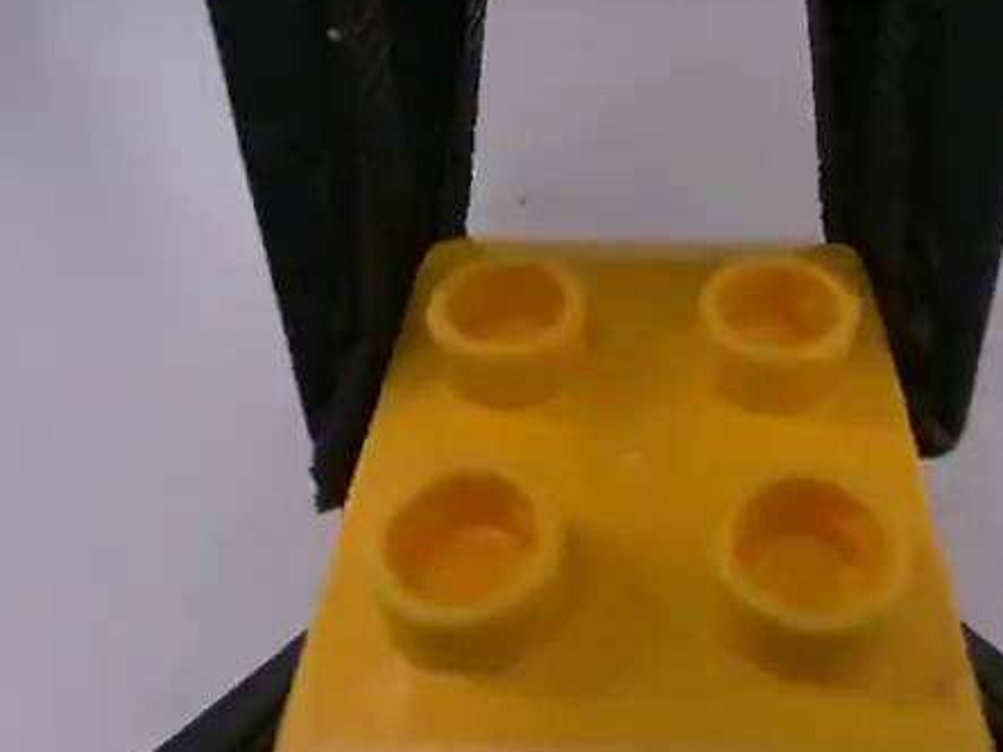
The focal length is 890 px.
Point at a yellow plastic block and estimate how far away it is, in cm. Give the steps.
Pixel: (637, 626)
Endpoints: (336, 558), (938, 558)
Apparent size = 938 − 336 = 602 px
Real size ≈ 3.5 cm
Depth = focal length × real size / apparent size = 890 × 3.5 / 602 = 5.2 cm
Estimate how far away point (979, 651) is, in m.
0.080
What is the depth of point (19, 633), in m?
0.113
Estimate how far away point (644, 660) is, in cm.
4.8
